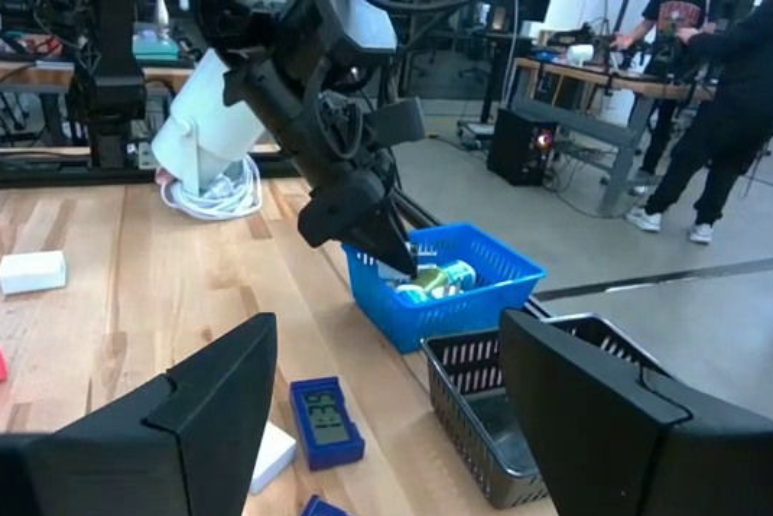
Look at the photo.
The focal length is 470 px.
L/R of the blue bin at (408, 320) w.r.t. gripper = right
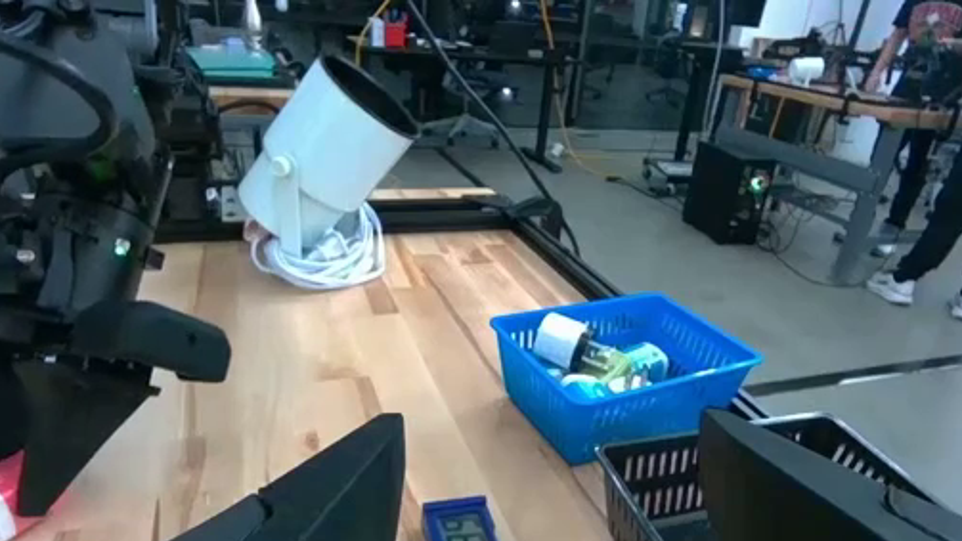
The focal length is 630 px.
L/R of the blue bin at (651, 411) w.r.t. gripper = right
